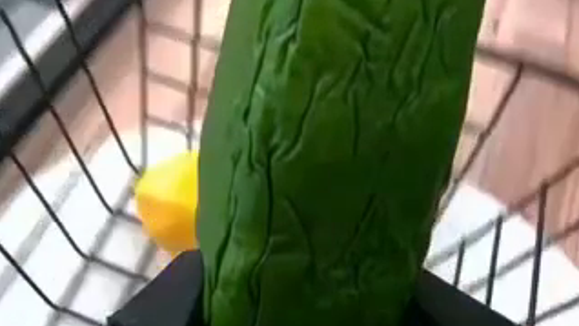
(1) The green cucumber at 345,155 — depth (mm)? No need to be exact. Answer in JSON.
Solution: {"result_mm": 72}
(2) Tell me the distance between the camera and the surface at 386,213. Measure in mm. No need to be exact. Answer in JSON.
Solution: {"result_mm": 76}
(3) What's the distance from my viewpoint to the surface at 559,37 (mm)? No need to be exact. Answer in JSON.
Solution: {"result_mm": 426}
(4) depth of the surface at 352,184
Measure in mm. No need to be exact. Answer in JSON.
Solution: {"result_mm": 74}
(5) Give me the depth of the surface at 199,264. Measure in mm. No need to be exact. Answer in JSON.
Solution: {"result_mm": 95}
